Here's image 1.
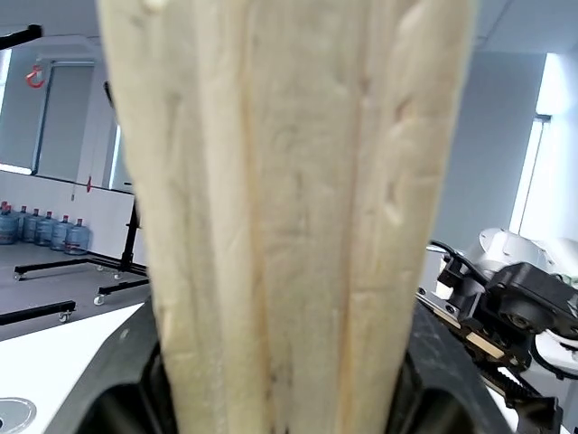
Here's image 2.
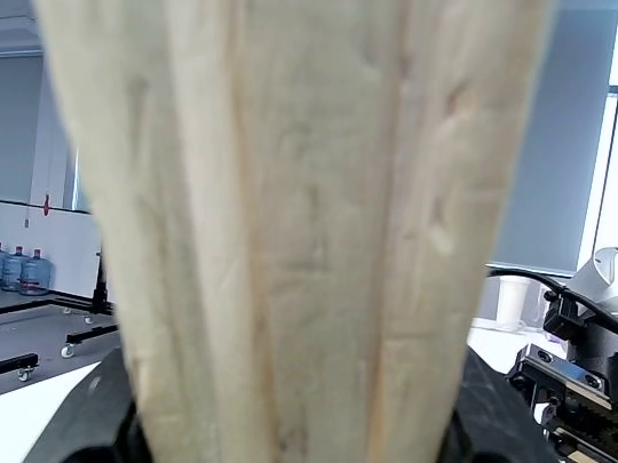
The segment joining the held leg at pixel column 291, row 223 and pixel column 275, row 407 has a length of 30 mm.
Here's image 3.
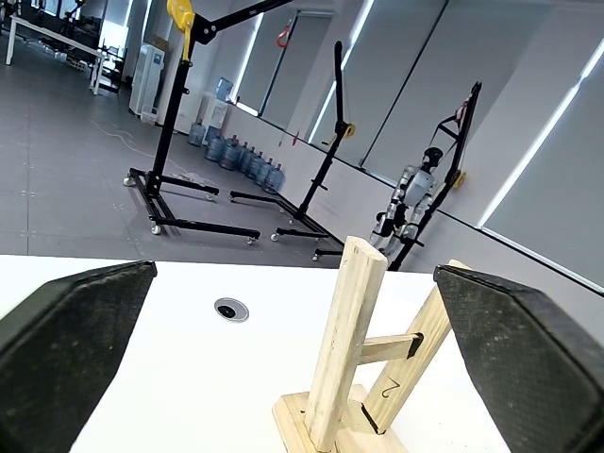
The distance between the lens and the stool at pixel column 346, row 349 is 223 mm.
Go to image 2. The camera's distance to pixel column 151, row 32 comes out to 39 mm.
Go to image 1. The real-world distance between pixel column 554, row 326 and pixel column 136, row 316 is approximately 240 mm.
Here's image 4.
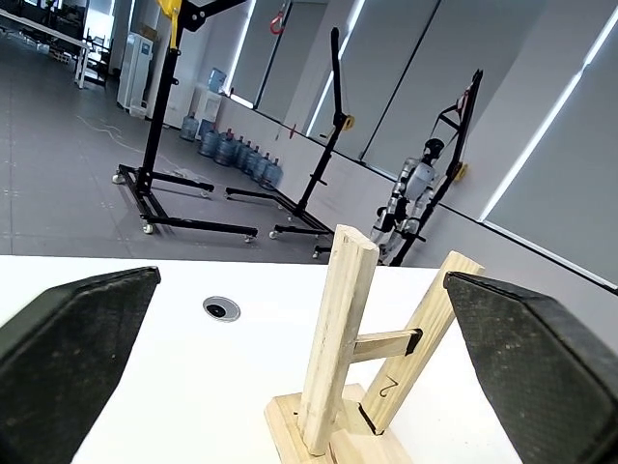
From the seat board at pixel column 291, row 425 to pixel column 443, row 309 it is 182 mm.
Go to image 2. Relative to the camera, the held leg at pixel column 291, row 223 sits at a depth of 44 mm.
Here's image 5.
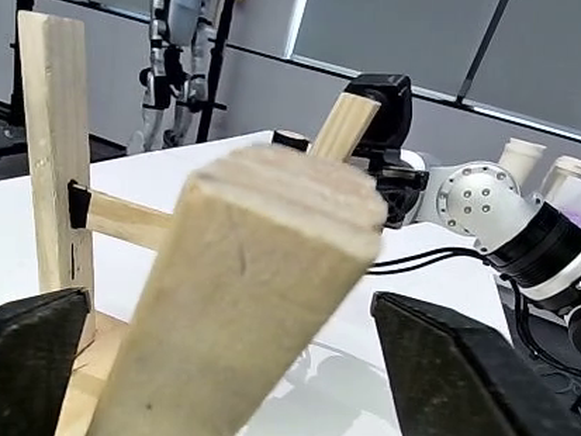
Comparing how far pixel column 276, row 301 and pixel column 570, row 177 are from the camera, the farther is pixel column 570, row 177.
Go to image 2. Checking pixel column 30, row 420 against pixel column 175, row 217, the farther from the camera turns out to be pixel column 30, row 420.
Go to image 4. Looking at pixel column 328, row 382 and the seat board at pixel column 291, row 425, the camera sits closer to pixel column 328, row 382.
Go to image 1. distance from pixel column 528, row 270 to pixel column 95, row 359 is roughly 239 mm
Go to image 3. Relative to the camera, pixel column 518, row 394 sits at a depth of 61 mm.
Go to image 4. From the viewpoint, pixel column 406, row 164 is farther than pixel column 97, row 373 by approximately 1967 mm.
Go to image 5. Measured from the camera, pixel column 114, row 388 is 81 mm away.
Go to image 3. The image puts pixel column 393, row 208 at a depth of 2128 mm.
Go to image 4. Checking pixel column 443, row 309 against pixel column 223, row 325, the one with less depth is pixel column 443, row 309.
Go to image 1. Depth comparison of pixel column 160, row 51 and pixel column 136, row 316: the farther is pixel column 136, row 316.
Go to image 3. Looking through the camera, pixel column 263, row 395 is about 343 mm away.
